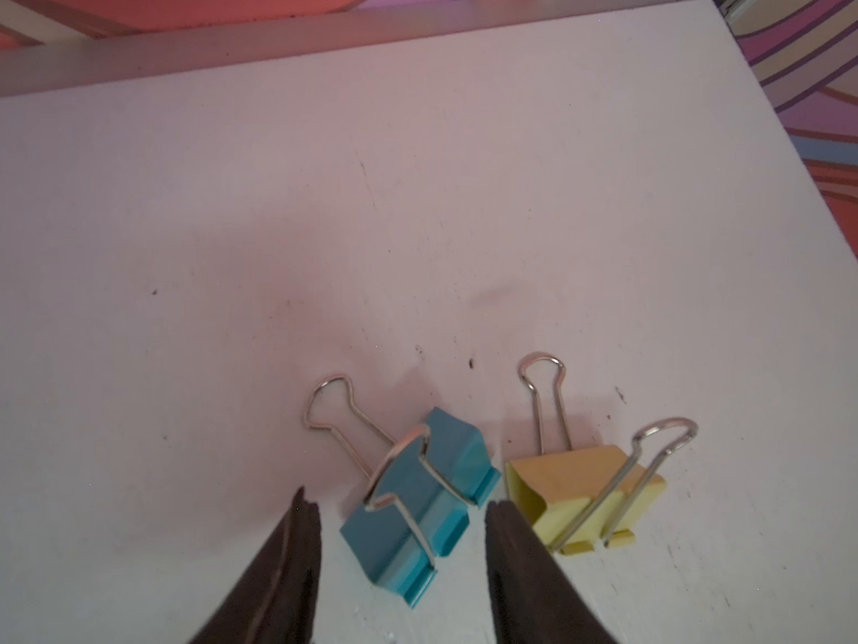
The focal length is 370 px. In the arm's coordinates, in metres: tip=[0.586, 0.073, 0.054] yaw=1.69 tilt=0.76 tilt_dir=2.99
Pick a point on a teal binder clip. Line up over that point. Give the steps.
Teal binder clip: pixel (415, 515)
Going straight down, the gripper lands at: (400, 510)
Error right in the image ≈ 0.005 m
Error up in the image ≈ -0.002 m
Image right, in the arm's axes = (cos(yaw), sin(yaw)) = (cos(1.69), sin(1.69)) = (-0.119, 0.993)
Image up, in the arm's axes = (-sin(yaw), cos(yaw)) = (-0.993, -0.119)
Move = error right * image right + error up * image up = 0.005 * (-0.119, 0.993) + (-0.002) * (-0.993, -0.119) = (0.001, 0.005) m
New position = tip + move = (0.586, 0.073) + (0.001, 0.005) = (0.587, 0.078) m
Distance to move = sqrt(0.001^2 + 0.005^2) = 0.005 m
Lined up to begin with (within 0.02 m)? 0.005 < 0.02, so yes
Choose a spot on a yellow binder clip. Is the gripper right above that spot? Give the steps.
Yellow binder clip: pixel (581, 493)
Going straight down, the gripper lands at: (400, 510)
Error right in the image ≈ 0.060 m
Error up in the image ≈ 0.003 m
Image right, in the arm's axes = (cos(yaw), sin(yaw)) = (cos(1.69), sin(1.69)) = (-0.119, 0.993)
Image up, in the arm's axes = (-sin(yaw), cos(yaw)) = (-0.993, -0.119)
Move = error right * image right + error up * image up = 0.060 * (-0.119, 0.993) + 0.003 * (-0.993, -0.119) = (-0.010, 0.059) m
New position = tip + move = (0.586, 0.073) + (-0.010, 0.059) = (0.576, 0.132) m
Distance to move = sqrt((-0.010)^2 + 0.059^2) = 0.060 m
Lined up (within 0.02 m)? 0.060 >= 0.02, so no
